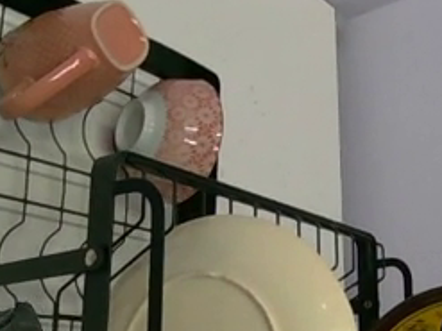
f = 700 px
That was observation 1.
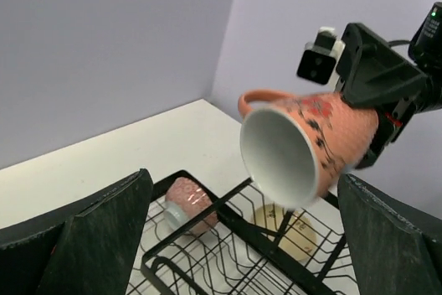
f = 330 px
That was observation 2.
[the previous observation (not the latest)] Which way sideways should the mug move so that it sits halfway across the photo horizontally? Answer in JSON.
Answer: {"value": "right"}
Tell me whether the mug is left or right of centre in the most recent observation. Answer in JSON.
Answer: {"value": "right"}
